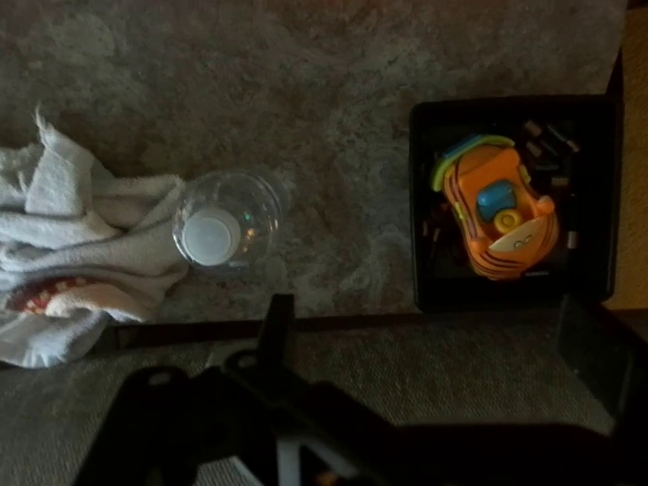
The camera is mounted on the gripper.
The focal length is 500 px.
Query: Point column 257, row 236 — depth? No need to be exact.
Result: About 11 in
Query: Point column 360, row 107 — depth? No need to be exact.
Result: About 17 in
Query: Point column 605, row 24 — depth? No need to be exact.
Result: About 17 in
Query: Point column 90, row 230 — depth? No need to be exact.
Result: About 15 in
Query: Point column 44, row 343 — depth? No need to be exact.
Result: About 17 in
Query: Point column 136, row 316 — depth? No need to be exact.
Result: About 16 in
